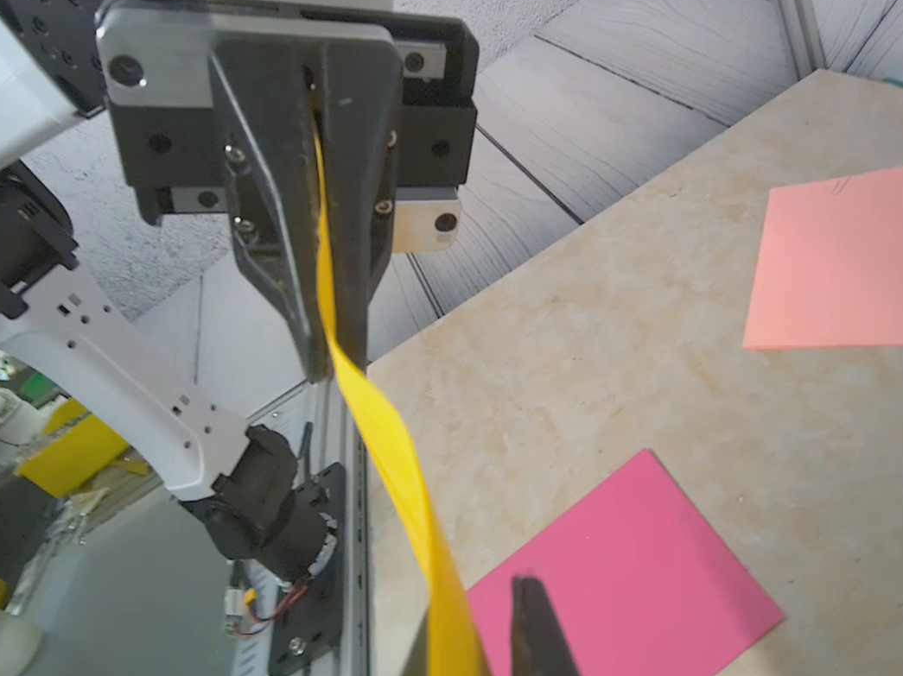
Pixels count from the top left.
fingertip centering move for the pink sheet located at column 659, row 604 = right by 0.105 m / down by 0.259 m
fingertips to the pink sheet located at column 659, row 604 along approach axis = 0.178 m
